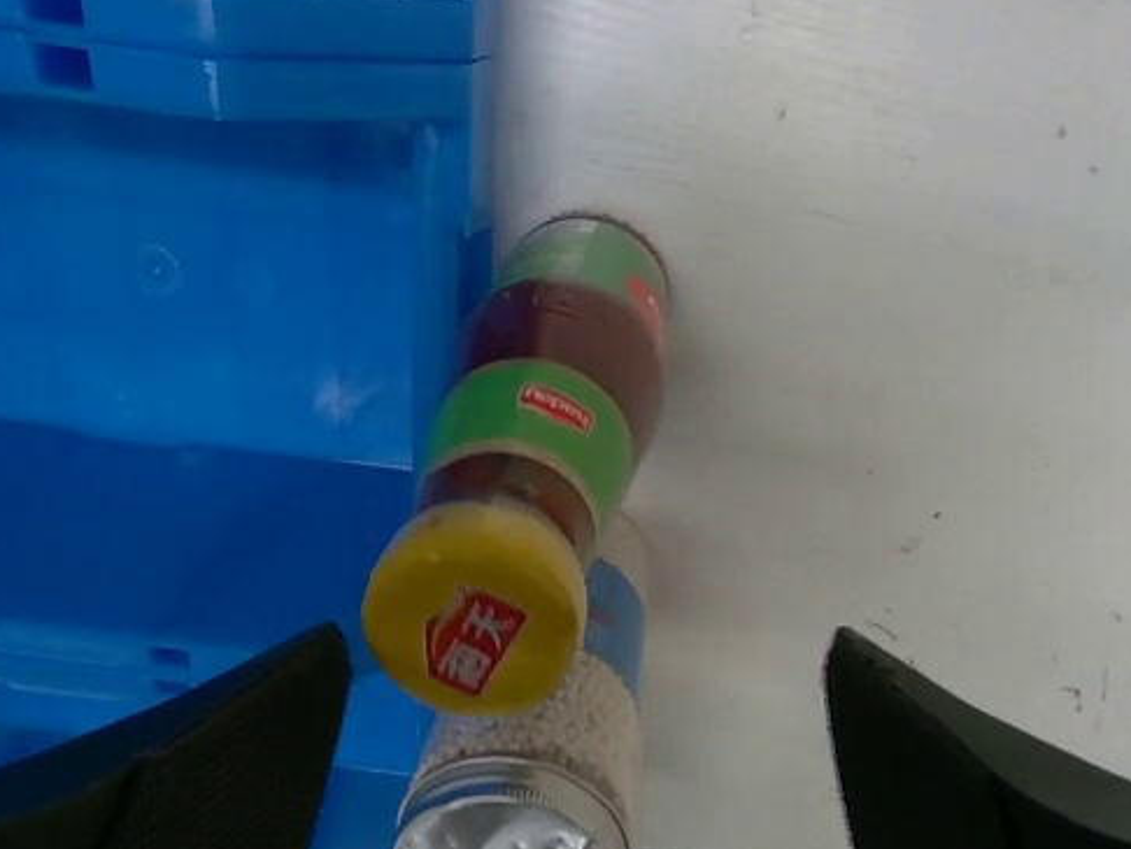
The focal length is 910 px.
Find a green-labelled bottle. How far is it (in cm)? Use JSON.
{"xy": [545, 429], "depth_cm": 15.5}
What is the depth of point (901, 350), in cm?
29.9
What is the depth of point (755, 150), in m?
0.27
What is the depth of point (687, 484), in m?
0.33
